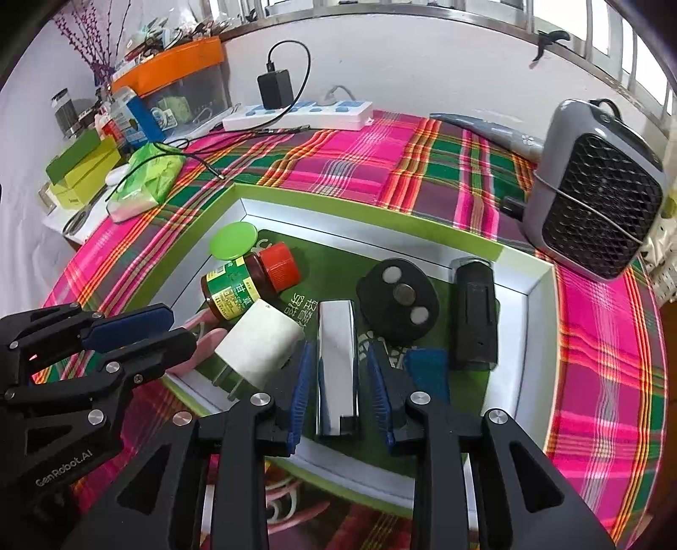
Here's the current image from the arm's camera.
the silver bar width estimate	19 millimetres
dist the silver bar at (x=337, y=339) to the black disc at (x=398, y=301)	37 millimetres
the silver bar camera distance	132 millimetres
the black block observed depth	121 millimetres
